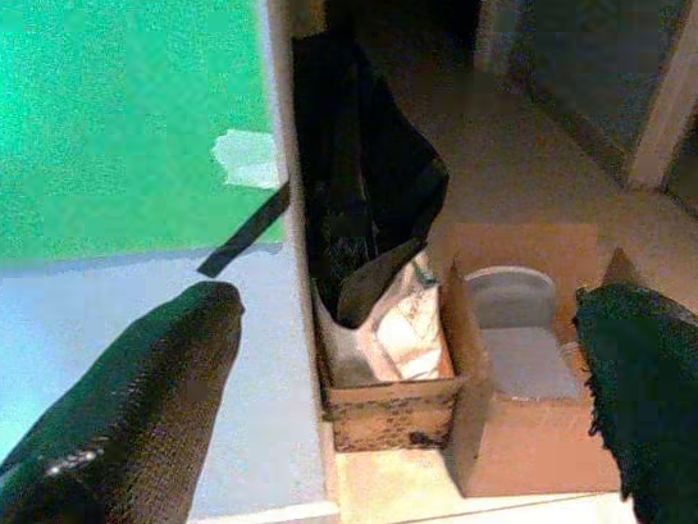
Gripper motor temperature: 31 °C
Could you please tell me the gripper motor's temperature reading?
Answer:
The gripper motor temperature reads 31 °C.
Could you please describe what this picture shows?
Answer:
Between two dark gripper fingers, two open cardboard boxes with pale items inside sit on the floor beside a green and pale blue panel, with a black bag-like item hanging over the left box.
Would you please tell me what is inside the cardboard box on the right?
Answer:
A pale rounded container
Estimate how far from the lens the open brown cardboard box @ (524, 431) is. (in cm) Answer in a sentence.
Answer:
Seen from the camera, the open brown cardboard box @ (524, 431) lies at a depth of 69.9 centimetres.
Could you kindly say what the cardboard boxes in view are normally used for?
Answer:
They are normally used for storing or carrying things.
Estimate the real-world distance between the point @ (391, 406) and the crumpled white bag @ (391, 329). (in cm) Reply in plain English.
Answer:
Straight-line distance, the point @ (391, 406) to the crumpled white bag @ (391, 329): 13.3 centimetres.
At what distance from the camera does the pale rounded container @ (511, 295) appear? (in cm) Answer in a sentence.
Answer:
The distance from the camera to the pale rounded container @ (511, 295) comes out to 85.2 centimetres.
